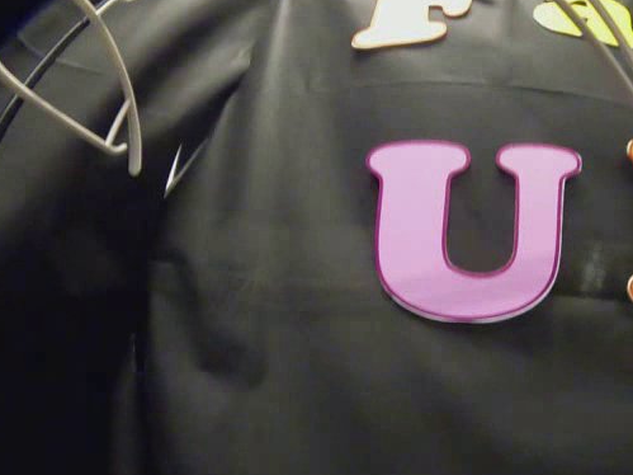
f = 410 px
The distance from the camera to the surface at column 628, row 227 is 44.9 cm.
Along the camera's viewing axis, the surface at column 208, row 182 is 63.5 cm out.
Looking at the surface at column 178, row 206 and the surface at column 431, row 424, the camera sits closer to the surface at column 431, row 424.
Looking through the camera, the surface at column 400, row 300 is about 53.0 cm away.
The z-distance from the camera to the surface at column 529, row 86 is 55.1 cm.
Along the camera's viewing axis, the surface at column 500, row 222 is 51.5 cm out.
